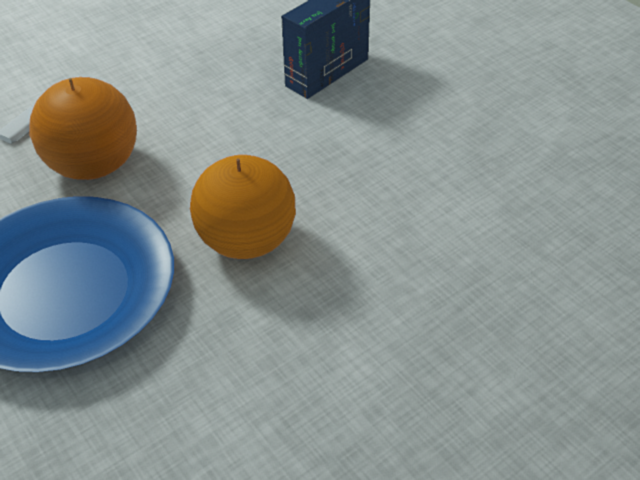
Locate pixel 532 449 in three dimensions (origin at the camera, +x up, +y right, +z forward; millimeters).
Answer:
(-127, 129, 516)

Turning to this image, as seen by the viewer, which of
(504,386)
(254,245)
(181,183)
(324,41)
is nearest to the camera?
(504,386)

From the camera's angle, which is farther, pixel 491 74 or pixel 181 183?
pixel 491 74

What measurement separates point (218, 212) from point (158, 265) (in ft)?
0.208

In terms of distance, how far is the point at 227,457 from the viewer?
1.690 feet

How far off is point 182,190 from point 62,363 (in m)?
0.186

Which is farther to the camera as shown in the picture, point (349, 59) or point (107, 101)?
point (349, 59)

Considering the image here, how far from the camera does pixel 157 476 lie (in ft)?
1.664

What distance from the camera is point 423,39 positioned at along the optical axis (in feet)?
2.670

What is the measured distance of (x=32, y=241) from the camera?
0.629 meters

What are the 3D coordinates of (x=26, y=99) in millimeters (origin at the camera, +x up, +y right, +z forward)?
(125, -262, 758)

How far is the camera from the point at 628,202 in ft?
2.164

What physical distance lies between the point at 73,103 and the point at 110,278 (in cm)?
13.6

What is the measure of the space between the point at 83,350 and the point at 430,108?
365 mm

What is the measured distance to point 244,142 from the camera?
714 mm

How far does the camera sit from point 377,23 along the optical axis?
83.4 cm

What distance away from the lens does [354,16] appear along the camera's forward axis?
74.1 centimetres
